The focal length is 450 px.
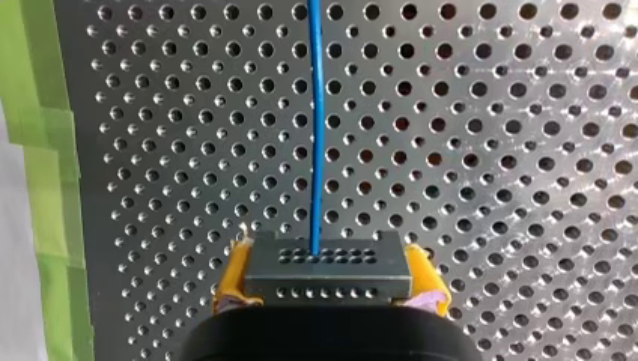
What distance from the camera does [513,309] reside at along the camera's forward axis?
28.4 cm

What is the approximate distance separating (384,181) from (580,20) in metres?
0.13

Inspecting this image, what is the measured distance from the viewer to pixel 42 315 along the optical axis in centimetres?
35.3

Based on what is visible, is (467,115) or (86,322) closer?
(467,115)

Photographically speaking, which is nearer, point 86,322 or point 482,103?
point 482,103

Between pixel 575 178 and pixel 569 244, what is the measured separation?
0.133 ft

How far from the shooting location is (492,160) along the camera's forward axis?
260mm

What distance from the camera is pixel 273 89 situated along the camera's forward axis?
0.885 feet

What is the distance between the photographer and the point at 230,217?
30.0 cm

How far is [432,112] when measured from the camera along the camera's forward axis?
0.846 ft

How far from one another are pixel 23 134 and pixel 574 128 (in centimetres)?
34.5

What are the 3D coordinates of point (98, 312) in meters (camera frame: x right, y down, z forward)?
(-0.167, 0.089, 0.342)

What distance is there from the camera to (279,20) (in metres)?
0.26

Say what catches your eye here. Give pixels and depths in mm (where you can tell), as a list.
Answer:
- perforated table [488, 113]: 253 mm
- blue cable [319, 119]
- grey connector [327, 277]

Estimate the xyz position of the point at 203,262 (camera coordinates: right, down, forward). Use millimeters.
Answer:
(-81, 48, 313)

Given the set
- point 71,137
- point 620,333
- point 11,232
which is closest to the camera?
point 620,333

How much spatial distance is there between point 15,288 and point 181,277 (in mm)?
142

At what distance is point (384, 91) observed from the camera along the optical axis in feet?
0.85
